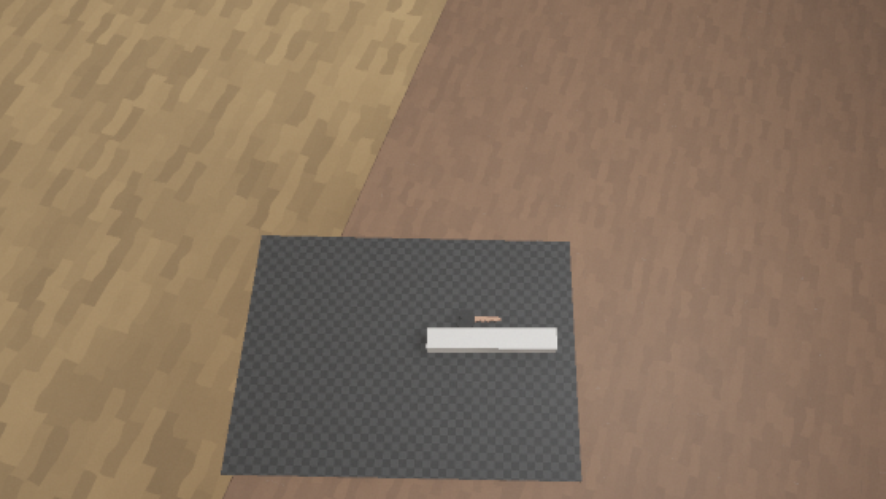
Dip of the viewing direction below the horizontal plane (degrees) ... 65
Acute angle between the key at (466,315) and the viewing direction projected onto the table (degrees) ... 84
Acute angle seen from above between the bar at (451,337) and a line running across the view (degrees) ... 1
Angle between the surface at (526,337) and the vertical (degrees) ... 90
